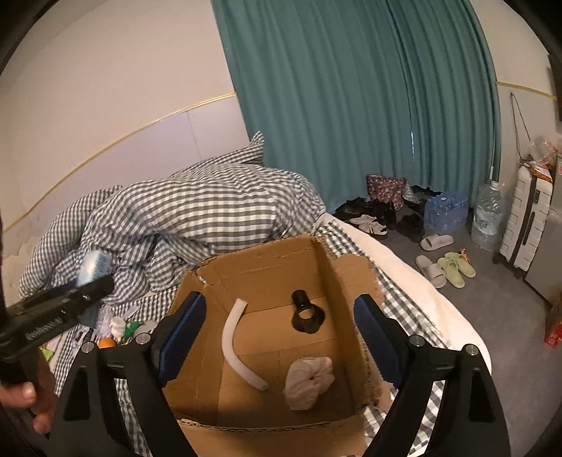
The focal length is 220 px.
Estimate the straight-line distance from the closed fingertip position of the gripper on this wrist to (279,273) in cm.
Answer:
26.2

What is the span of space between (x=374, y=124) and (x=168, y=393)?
204.4 centimetres

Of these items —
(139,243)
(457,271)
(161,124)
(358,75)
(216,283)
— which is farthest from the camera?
(358,75)

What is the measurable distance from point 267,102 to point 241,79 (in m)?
0.245

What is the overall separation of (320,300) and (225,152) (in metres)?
1.192

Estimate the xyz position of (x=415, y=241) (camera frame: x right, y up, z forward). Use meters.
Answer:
(0.950, -0.037, 1.337)

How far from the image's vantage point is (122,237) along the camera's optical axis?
0.497 meters

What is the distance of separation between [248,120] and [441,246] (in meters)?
1.552

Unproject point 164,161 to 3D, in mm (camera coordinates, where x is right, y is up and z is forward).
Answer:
(-755, 481, 1200)

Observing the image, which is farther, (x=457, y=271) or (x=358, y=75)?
(x=358, y=75)

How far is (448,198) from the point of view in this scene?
1.281 metres

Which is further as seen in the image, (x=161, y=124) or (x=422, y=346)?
(x=161, y=124)

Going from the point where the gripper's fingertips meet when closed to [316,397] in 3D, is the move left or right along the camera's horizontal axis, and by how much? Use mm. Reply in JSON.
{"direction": "right", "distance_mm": 46}

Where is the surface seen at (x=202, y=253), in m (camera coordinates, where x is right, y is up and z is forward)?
(-0.170, -0.037, 0.449)

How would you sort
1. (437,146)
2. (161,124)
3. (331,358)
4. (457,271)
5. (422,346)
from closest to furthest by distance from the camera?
(422,346) → (331,358) → (457,271) → (161,124) → (437,146)

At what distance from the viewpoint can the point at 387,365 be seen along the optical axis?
2.91 inches

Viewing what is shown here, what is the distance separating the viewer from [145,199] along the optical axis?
416mm

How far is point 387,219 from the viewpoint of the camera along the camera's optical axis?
156.7cm

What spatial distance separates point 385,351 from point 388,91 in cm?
207.4

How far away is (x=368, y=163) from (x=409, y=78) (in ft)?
3.237

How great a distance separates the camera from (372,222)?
5.103ft

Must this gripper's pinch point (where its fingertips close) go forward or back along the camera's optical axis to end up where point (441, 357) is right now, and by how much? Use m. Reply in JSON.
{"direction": "back", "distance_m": 0.069}

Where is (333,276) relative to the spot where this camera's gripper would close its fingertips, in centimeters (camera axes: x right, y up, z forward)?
(6.7, -1.6, 14.3)

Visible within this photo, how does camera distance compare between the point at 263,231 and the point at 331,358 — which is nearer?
the point at 331,358

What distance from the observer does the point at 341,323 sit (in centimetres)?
26.7

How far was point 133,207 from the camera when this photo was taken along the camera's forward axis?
43.2cm

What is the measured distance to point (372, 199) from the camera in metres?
1.802
